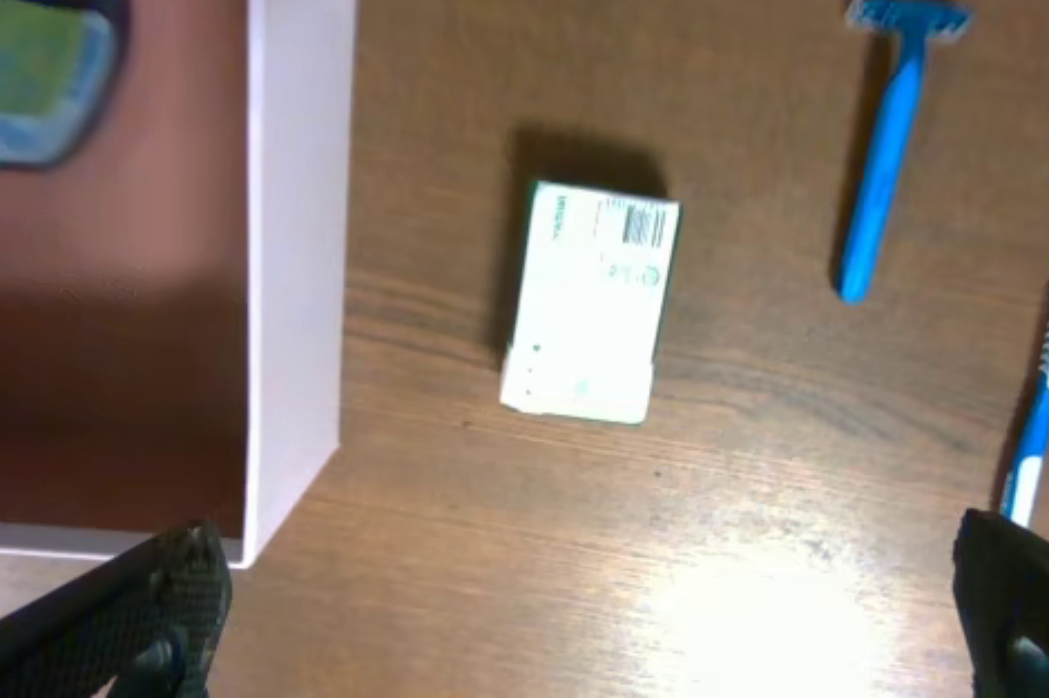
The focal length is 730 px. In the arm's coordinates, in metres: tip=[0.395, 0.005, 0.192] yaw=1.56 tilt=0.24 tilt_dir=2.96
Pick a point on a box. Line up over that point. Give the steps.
Box: pixel (601, 244)
Spot straight below the gripper: (555, 300)
Error right in the picture ≈ 0.017 m
Error up in the picture ≈ 0.020 m
Picture right, in the arm's axes = (cos(yaw), sin(yaw)) = (cos(1.56), sin(1.56)) = (0.011, 1.000)
Picture up, in the arm's axes = (-sin(yaw), cos(yaw)) = (-1.000, 0.011)
Move = error right × picture right + error up × picture up = 0.017 × (0.011, 1.000) + 0.020 × (-1.000, 0.011) = (-0.020, 0.017) m
New position = tip + move = (0.395, 0.005) + (-0.020, 0.017) = (0.375, 0.022) m
Distance to move = √((-0.020)² + 0.017²) = 0.026 m
Lined up to begin with (within 0.02 m)? 0.026 ≥ 0.02, so no
